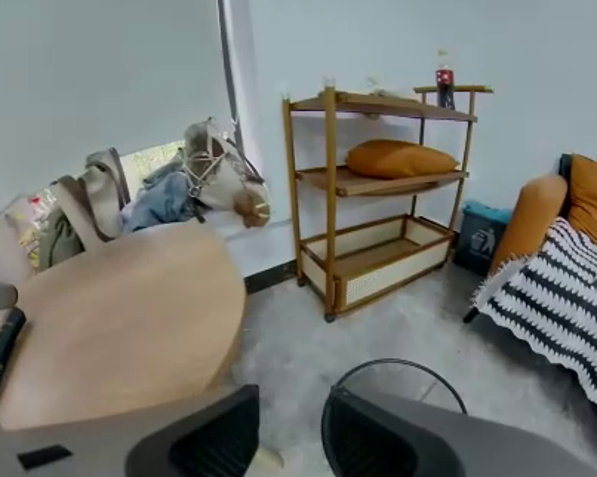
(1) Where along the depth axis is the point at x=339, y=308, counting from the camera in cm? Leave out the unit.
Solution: 72.5
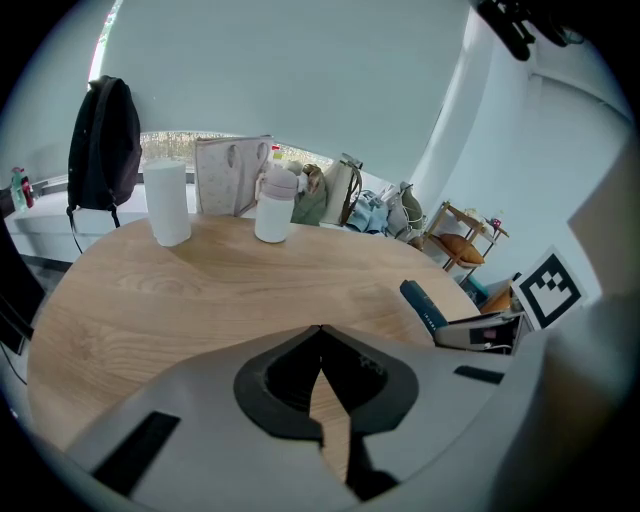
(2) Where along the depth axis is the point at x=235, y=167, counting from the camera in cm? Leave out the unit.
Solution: 34.7
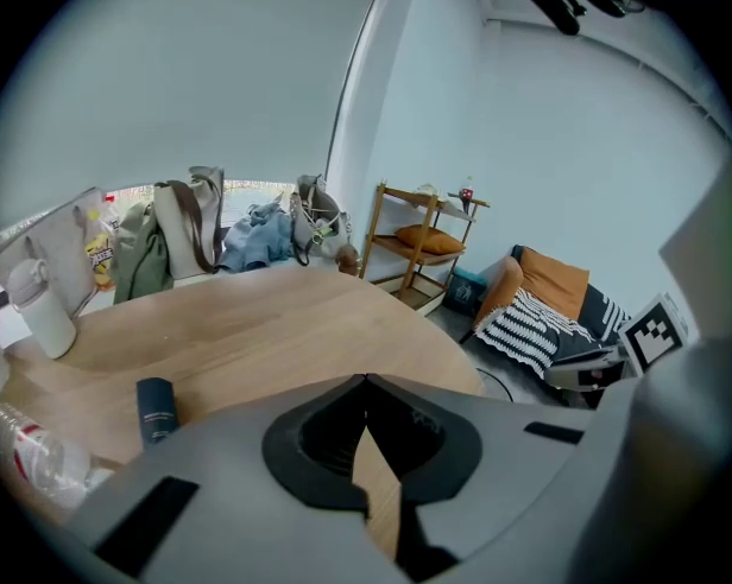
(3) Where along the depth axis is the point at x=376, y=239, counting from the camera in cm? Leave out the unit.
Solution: 75.0
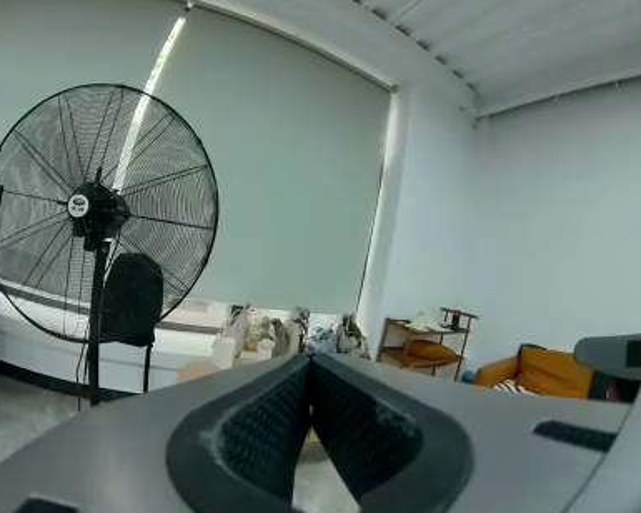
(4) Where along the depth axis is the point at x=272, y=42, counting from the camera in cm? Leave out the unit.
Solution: 135.8
